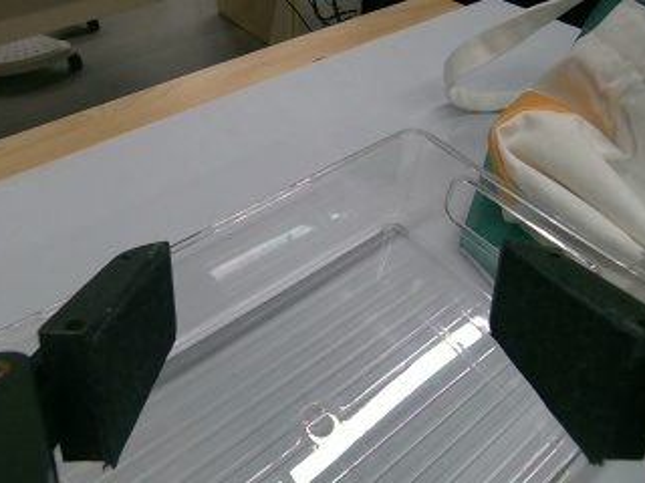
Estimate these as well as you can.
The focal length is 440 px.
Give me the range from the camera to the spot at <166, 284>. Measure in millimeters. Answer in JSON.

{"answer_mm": 92}

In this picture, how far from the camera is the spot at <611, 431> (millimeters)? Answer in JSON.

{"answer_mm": 72}

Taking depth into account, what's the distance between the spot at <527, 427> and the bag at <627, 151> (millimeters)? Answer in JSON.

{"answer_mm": 163}

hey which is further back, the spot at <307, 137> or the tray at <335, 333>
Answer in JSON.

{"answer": "spot at <307, 137>"}

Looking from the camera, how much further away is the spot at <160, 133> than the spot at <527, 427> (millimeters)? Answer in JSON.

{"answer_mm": 151}

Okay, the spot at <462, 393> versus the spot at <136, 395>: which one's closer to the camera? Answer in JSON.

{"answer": "spot at <136, 395>"}

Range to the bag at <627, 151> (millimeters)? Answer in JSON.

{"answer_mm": 257}

